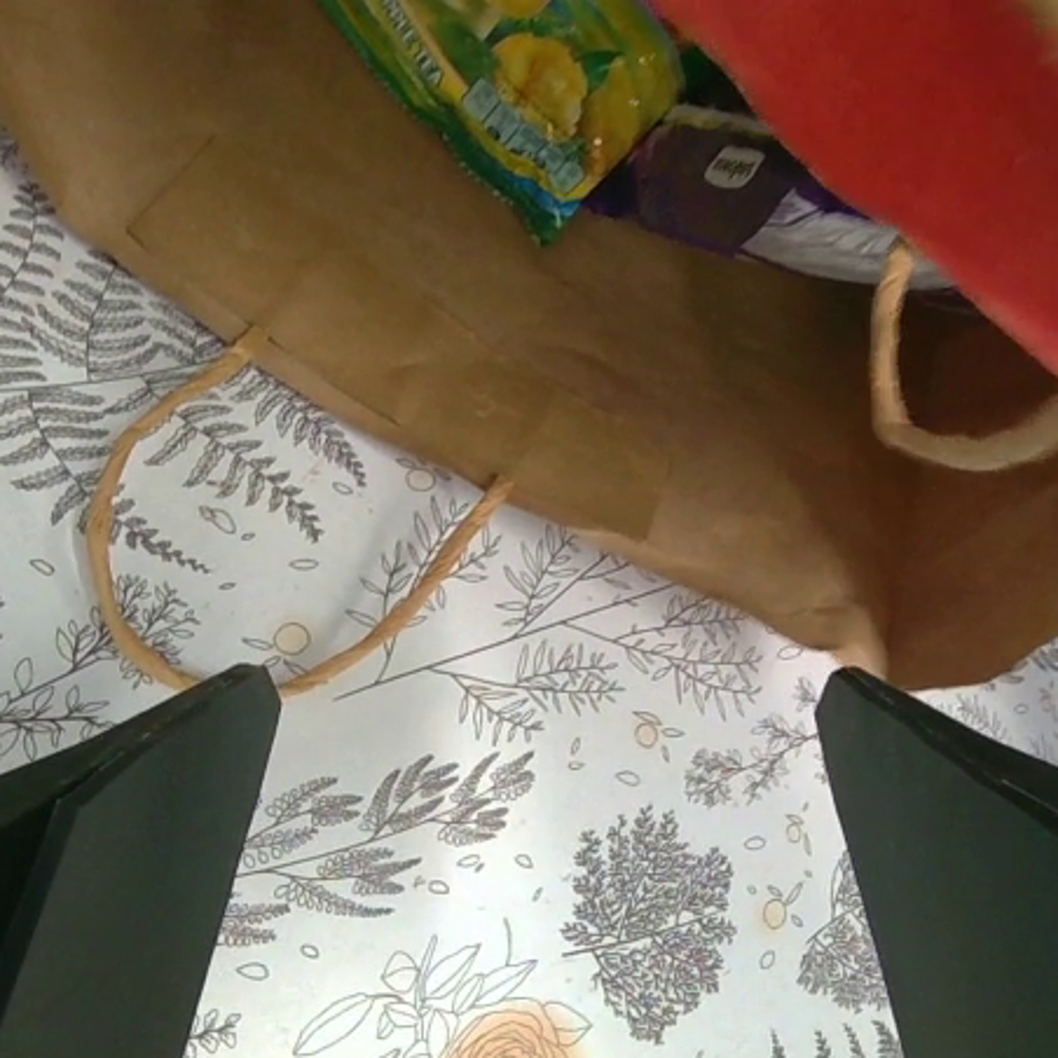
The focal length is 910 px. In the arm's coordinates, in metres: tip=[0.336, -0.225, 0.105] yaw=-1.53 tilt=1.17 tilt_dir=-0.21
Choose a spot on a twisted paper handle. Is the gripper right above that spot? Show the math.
Twisted paper handle: pixel (237, 356)
Spot straight below the gripper: (358, 720)
Offset right in the image ≈ -0.037 m
Offset up in the image ≈ 0.088 m
Image right, in the arm's axes = (cos(yaw), sin(yaw)) = (cos(-1.53), sin(-1.53)) = (0.041, -0.999)
Image up, in the arm's axes = (-sin(yaw), cos(yaw)) = (0.999, 0.041)
Move = offset right × image right + offset up × image up = -0.037 × (0.041, -0.999) + 0.088 × (0.999, 0.041) = (0.086, 0.041) m
Target = tip + move = (0.336, -0.225) + (0.086, 0.041) = (0.422, -0.184) m
Distance to move = √(0.086² + 0.041²) = 0.095 m
Lined up (within 0.02 m)? 0.095 ≥ 0.02, so no
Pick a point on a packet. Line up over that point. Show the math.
Packet: pixel (544, 92)
Spot straight below the gripper: (358, 720)
Offset right in the image ≈ 0.031 m
Offset up in the image ≈ 0.170 m
Image right, in the arm's axes = (cos(yaw), sin(yaw)) = (cos(-1.53), sin(-1.53)) = (0.041, -0.999)
Image up, in the arm's axes = (-sin(yaw), cos(yaw)) = (0.999, 0.041)
Move = offset right × image right + offset up × image up = 0.031 × (0.041, -0.999) + 0.170 × (0.999, 0.041) = (0.171, -0.024) m
Target = tip + move = (0.336, -0.225) + (0.171, -0.024) = (0.507, -0.249) m
Distance to move = √(0.171² + (-0.024)²) = 0.173 m
Lined up before the move (within 0.02 m)? 0.173 ≥ 0.02, so no
